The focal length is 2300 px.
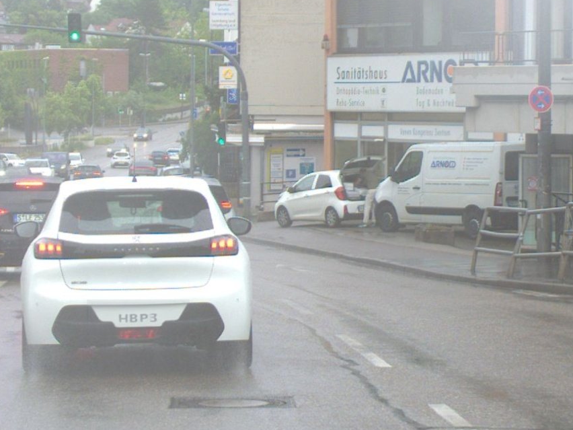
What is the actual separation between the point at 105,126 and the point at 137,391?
1.83 meters

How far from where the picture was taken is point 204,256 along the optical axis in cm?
1596

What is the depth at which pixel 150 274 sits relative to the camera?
15.9 m

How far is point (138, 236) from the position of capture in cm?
1596

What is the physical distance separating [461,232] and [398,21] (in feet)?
50.6

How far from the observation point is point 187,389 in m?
16.1

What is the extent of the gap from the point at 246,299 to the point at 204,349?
1.48 feet

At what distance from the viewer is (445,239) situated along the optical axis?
51.5 m

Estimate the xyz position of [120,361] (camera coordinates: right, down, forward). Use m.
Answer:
(-1.14, 1.00, 15.89)

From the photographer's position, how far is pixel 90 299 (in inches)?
629

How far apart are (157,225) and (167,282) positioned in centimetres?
40

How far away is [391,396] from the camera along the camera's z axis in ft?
52.6

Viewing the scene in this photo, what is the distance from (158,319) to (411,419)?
7.68ft

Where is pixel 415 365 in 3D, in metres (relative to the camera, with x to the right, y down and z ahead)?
(1.03, 1.19, 18.32)

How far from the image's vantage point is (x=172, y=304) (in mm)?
15907

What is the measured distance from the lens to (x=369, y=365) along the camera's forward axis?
1824 cm

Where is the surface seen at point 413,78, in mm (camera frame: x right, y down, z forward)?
(3409, -3637, 61702)
